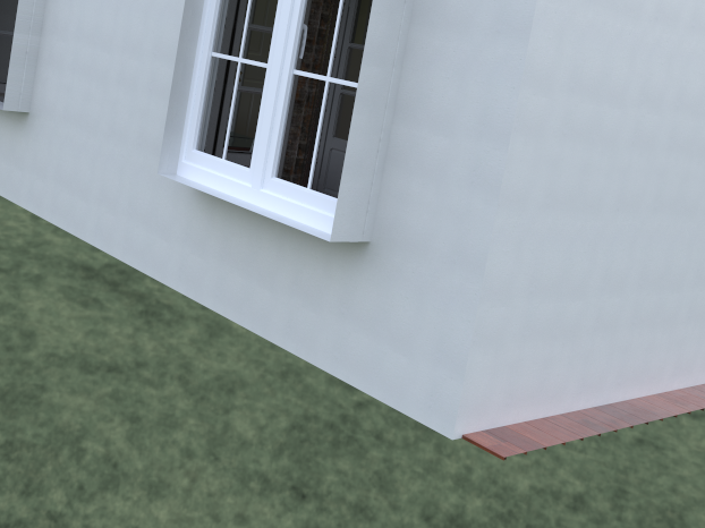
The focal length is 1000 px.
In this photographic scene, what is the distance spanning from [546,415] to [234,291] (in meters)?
1.81

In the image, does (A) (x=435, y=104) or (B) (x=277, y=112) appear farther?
(B) (x=277, y=112)

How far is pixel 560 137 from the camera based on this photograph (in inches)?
174

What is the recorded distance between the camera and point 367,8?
29.1 ft

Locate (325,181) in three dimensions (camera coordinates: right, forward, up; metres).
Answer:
(-0.25, 9.32, 0.76)

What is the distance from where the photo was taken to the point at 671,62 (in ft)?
16.1

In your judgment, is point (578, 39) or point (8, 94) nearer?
point (578, 39)

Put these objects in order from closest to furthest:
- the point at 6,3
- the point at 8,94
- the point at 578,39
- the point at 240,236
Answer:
1. the point at 578,39
2. the point at 240,236
3. the point at 8,94
4. the point at 6,3

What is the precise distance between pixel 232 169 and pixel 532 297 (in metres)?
1.78

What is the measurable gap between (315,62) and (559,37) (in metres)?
3.17

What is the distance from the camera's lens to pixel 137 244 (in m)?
6.31

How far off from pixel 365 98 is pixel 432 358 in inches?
47.5

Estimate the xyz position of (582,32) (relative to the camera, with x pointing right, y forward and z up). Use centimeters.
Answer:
(101, 434, 102)

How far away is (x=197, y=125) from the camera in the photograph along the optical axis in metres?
5.64

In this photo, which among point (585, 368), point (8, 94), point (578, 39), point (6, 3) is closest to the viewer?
point (578, 39)

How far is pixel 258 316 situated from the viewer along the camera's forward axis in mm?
5435

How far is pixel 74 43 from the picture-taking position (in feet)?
22.6

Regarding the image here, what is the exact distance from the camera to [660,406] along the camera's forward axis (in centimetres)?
544

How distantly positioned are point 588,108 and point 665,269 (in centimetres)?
127

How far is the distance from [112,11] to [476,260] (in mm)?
3467

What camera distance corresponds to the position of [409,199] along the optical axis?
15.2 feet

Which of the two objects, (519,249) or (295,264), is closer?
(519,249)

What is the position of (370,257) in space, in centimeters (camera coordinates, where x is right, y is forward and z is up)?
(8, 482, 3)
